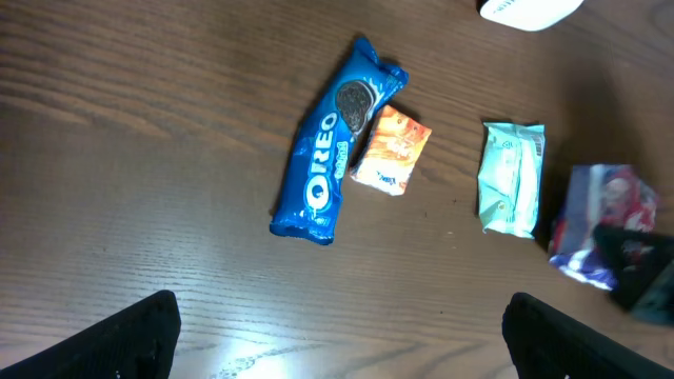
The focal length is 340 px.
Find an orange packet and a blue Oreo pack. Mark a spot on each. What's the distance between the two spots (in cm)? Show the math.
Orange packet: at (398, 136), depth ~ 31.4 cm
Blue Oreo pack: at (369, 82), depth ~ 30.2 cm
Offset across the image ~ 5.4 cm
Depth offset = 31.4 - 30.2 = 1.2 cm
Distance = sqrt(offset across the image**2 + depth offset**2) = sqrt(5.4**2 + 1.2**2) = 5.5 cm
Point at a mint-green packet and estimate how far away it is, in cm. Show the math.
Pixel: (509, 177)
Opposite edges: (504, 232), (514, 124)
Apparent size = sqrt((514 - 504)**2 + (232 - 124)**2) = 108 px
Physical size ~ 11.8 cm
Distance from the camera = focal length * physical size / apparent size = 340 * 11.8 / 108 = 37.1 cm
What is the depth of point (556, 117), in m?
0.41
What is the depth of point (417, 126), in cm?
32.1
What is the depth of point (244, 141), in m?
0.31
